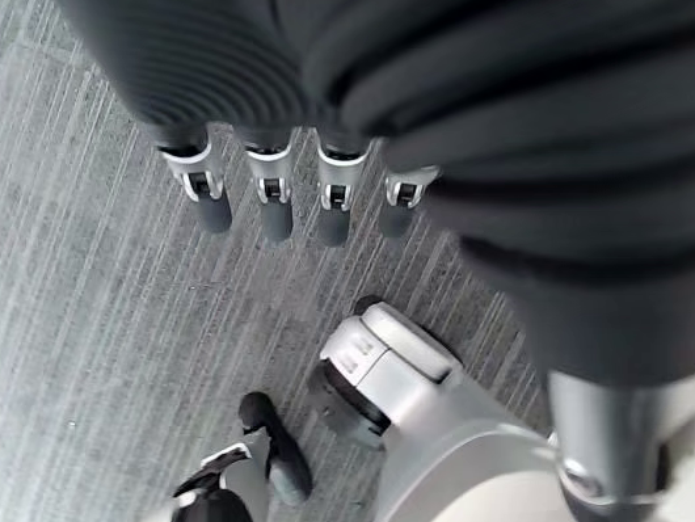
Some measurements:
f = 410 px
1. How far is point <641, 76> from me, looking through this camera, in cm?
4.2 cm
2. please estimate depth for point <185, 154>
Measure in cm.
13.3 cm
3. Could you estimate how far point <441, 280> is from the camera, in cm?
60.2 cm
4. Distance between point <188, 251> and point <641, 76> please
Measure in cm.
67.2 cm
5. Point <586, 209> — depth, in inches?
2.1 in
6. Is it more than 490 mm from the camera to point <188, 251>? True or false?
true
